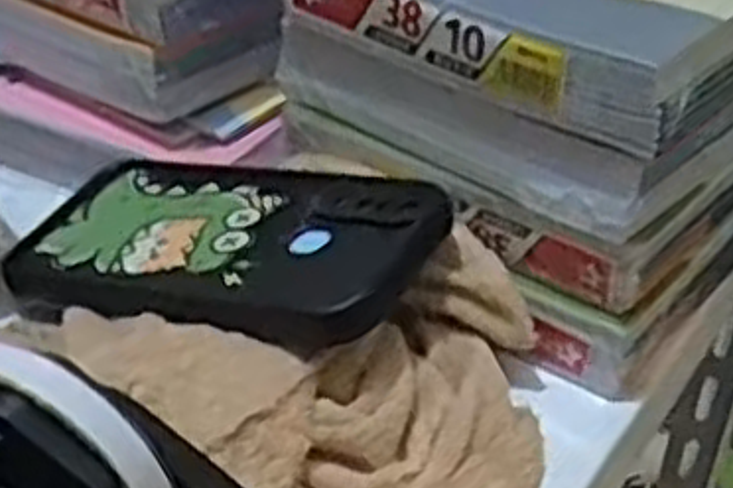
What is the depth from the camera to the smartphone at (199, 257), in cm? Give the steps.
Edge pixels: (22, 238), (419, 271)
Physical span across the line of sight ≈ 14.6 cm
Span in the image = √((419 - 22)² + (271 - 238)²) = 398 px
Focal length ≈ 1240 px
Distance from the camera = focal length × physical span / span in the image = 1240 × 14.6 / 398 = 45.5 cm
